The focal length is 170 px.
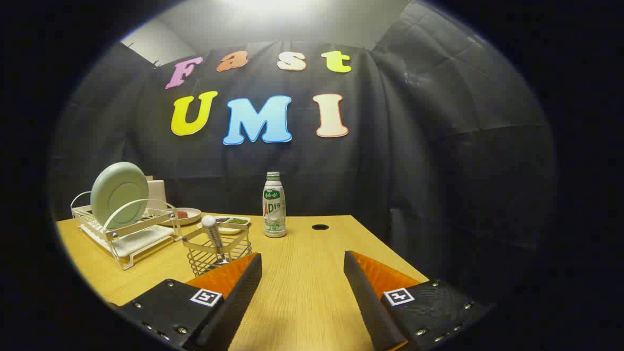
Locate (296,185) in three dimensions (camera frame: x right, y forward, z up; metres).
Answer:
(-0.074, 0.830, -0.056)

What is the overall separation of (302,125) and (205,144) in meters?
0.53

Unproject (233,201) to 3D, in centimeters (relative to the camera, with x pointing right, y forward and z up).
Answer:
(-38.3, 77.9, -14.3)

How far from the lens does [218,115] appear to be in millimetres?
810

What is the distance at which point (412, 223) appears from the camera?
0.64 m

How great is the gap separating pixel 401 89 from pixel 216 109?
3.347 feet

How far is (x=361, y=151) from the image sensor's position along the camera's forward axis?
866 mm

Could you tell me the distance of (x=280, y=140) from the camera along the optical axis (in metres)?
0.84

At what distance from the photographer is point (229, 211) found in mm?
770

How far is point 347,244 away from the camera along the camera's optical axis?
0.39 m

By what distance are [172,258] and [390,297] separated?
1.235ft

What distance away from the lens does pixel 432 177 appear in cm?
57.8

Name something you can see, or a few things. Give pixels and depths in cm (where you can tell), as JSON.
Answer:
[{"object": "wire basket", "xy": [216, 250]}, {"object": "wooden table", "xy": [301, 285], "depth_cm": 22.4}, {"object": "white drink bottle", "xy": [273, 205], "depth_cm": 45.4}, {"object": "small dish", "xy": [186, 215], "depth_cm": 51.7}, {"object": "white wire dish rack", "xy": [126, 233]}, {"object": "spoon", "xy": [210, 230]}]

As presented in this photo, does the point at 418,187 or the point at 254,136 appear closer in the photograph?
the point at 418,187

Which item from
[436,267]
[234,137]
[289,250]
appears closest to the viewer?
[289,250]

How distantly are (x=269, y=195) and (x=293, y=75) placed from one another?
884mm

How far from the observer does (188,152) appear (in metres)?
0.76

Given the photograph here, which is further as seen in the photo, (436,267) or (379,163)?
(379,163)
